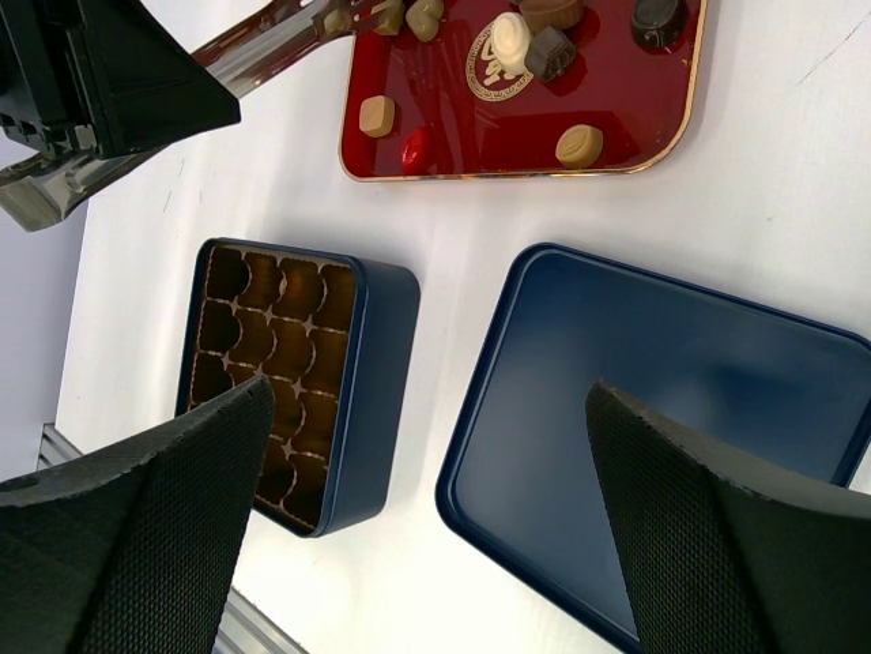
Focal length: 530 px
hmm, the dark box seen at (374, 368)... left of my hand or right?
left
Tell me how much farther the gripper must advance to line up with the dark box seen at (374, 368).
116 millimetres
